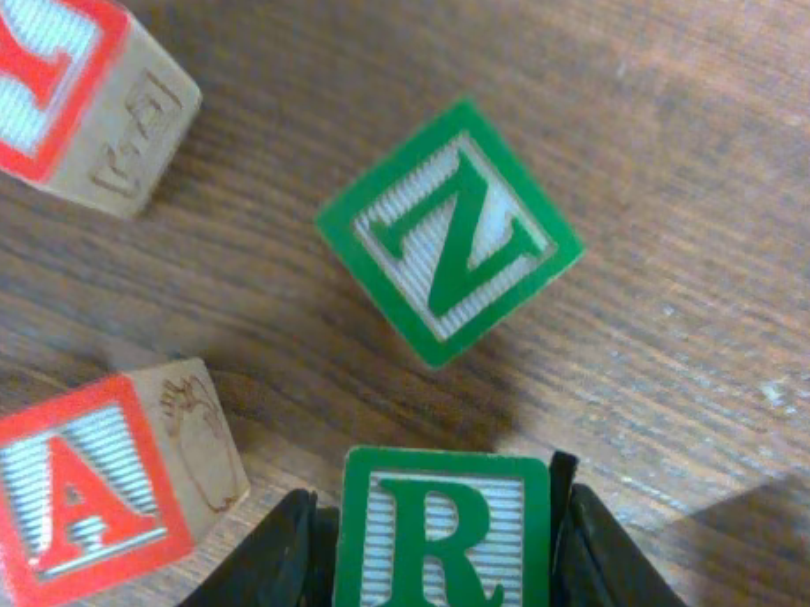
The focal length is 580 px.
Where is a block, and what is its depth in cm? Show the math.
Position in the image: (447, 510)
Endpoints: (339, 539), (547, 543)
Apparent size = √((547 - 339)² + (543 - 539)²) = 208 px
Actual size ≈ 2.9 cm
Distance from the camera = focal length · actual size / apparent size = 580 · 2.9 / 208 = 8.1 cm
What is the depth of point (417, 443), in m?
0.118
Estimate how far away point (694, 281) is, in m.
0.117
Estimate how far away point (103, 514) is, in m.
0.088
